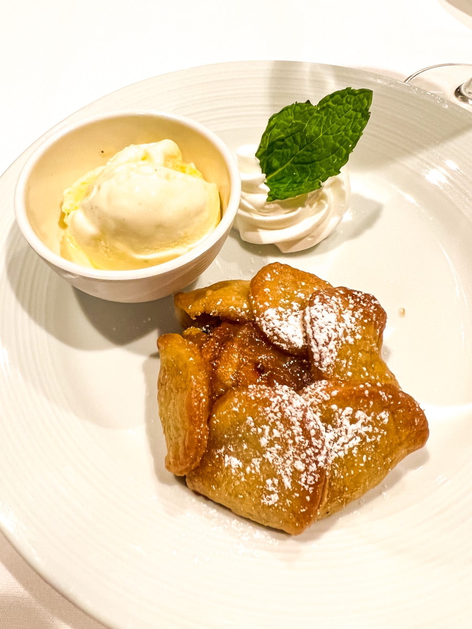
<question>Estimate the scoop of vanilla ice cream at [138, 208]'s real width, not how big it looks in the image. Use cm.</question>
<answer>Somewhere near 5.9 centimetres.</answer>
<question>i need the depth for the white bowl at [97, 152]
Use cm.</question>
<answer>Around 25.3 centimetres.</answer>
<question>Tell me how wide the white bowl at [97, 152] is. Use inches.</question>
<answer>My estimate is 3.4 inches.</answer>
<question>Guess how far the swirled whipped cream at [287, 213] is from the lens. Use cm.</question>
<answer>The swirled whipped cream at [287, 213] sits about 28.1 centimetres away.</answer>
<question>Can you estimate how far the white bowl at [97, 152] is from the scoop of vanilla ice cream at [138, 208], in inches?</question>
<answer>Roughly 1.9 inches.</answer>
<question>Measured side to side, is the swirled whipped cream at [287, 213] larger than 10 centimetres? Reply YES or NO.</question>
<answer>NO.</answer>
